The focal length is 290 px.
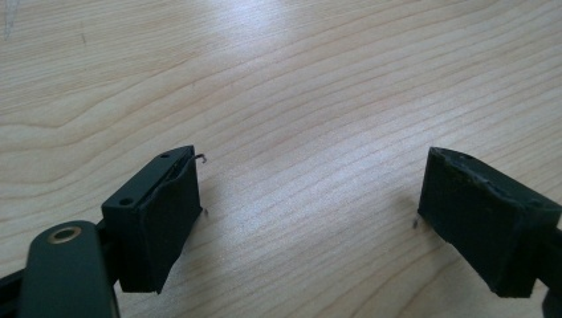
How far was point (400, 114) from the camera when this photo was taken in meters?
0.120

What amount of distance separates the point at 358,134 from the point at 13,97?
150 millimetres

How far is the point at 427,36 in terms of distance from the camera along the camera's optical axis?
5.53 inches

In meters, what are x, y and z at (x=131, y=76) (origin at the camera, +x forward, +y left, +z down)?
(0.130, 0.068, -0.038)

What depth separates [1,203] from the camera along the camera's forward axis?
104mm

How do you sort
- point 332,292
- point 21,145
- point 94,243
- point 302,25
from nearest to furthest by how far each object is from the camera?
1. point 94,243
2. point 332,292
3. point 21,145
4. point 302,25

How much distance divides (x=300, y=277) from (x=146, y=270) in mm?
48

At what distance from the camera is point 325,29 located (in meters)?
0.143

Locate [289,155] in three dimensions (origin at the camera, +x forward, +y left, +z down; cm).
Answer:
(11.2, -0.3, -0.1)

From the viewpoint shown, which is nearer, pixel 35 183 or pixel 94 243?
pixel 94 243

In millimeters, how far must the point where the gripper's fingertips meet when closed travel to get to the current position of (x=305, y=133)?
13

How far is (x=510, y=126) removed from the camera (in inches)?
4.62

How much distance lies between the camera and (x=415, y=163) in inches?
4.34

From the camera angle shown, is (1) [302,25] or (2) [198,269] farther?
(1) [302,25]

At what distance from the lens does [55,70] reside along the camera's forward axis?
0.132 meters

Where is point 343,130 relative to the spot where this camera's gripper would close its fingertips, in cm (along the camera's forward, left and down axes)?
(0.5, -1.6, -1.4)

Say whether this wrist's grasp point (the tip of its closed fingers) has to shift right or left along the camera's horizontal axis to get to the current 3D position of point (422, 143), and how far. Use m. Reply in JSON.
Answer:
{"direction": "right", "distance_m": 0.046}

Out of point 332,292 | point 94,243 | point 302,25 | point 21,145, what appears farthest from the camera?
point 302,25

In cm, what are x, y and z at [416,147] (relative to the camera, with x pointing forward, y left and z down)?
(11.3, -5.4, -0.5)

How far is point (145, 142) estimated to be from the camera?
0.115 metres

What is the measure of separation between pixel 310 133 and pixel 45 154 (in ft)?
0.346

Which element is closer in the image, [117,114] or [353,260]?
[353,260]

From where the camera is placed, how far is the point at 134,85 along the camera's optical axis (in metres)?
0.128

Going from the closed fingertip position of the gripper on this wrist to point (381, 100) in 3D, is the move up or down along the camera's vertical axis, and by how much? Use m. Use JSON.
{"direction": "up", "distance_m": 0.027}

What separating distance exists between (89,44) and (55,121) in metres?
0.045

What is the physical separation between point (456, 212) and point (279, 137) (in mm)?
66

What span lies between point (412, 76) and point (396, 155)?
4.3 centimetres
